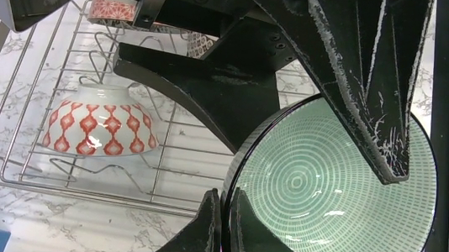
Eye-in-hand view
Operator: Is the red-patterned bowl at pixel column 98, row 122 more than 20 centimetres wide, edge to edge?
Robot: No
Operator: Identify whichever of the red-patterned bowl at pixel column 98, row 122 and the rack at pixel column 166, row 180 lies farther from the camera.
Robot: The rack
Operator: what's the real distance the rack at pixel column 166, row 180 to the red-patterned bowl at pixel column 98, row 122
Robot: 5.0 inches
